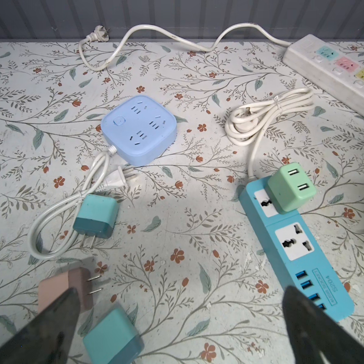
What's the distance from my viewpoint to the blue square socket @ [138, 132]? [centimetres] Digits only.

30.3

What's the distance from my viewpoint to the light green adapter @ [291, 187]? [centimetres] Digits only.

21.6

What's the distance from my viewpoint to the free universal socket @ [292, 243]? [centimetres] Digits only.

23.7

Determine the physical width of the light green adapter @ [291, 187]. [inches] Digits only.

1.9

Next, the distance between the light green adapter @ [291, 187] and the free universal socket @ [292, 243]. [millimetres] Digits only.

66

